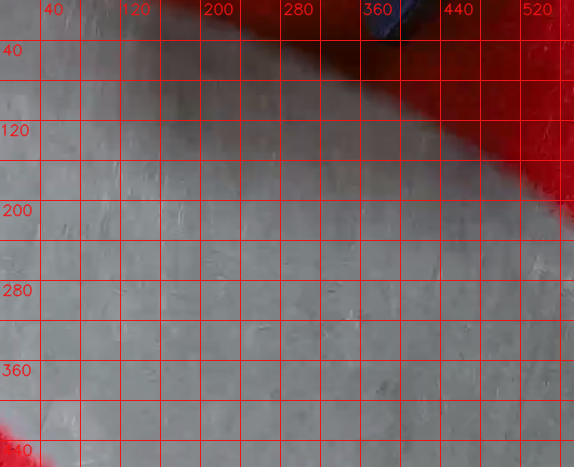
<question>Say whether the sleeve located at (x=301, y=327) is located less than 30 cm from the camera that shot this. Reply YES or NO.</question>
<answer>YES</answer>
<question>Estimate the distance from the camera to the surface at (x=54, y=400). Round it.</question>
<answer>Approximately 13 cm.</answer>
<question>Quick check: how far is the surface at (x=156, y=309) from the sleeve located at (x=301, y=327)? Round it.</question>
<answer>Close to 3 cm.</answer>
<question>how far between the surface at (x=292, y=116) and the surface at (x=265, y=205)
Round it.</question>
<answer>The distance is about 2 cm.</answer>
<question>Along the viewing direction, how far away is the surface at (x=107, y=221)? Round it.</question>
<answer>Its depth is about 12 cm.</answer>
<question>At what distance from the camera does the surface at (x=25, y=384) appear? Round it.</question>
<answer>Looks like 13 cm.</answer>
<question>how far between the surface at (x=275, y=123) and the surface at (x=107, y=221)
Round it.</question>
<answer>About 4 cm, straight-line.</answer>
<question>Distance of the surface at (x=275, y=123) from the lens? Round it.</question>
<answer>The surface at (x=275, y=123) sits about 11 cm away.</answer>
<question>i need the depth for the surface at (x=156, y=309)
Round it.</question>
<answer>It's about 12 cm away.</answer>
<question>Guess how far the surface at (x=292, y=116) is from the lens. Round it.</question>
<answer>11 cm or so.</answer>
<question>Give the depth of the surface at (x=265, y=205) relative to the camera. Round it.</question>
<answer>11 cm or so.</answer>
